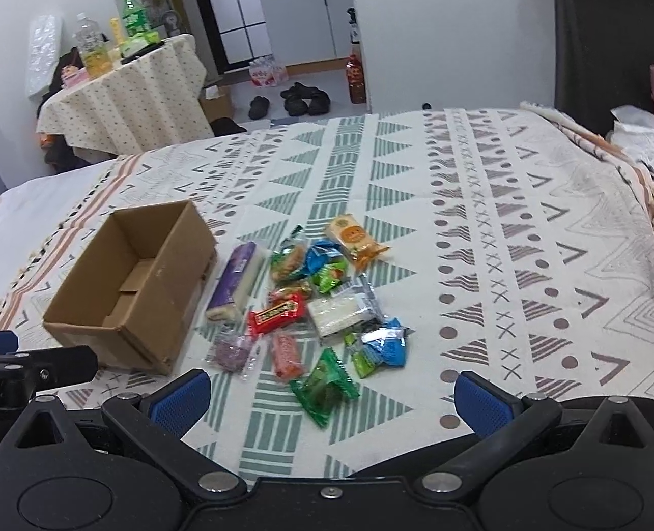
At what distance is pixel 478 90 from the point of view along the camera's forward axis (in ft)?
5.024

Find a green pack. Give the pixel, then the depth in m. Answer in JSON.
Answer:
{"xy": [324, 387], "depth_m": 0.315}

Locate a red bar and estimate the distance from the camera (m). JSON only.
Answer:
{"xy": [278, 316], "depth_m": 0.401}

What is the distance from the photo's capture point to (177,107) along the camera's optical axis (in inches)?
42.11

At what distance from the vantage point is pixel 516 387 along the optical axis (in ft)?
0.986

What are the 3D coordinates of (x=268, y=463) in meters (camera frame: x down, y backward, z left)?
(0.178, -0.307, 0.053)

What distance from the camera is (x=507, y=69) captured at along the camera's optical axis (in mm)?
1418

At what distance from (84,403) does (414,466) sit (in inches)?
15.41

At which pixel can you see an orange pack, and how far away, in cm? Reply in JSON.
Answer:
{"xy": [355, 241], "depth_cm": 45.0}

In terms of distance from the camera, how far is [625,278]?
1.098 ft

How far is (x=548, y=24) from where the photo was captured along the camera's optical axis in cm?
119.9

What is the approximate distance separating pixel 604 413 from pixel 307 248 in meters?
0.398

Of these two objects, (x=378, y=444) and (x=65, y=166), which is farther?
(x=65, y=166)

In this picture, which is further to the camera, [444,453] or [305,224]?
[305,224]

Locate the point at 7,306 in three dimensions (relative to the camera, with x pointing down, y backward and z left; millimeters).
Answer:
(73, -548, 632)

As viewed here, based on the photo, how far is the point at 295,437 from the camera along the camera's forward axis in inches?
12.60

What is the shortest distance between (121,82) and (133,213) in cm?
70.9

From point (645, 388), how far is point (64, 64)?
2180 millimetres

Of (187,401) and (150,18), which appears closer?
(187,401)

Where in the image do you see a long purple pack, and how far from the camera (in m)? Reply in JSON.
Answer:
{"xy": [235, 282], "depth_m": 0.431}

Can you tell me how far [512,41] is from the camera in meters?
1.315
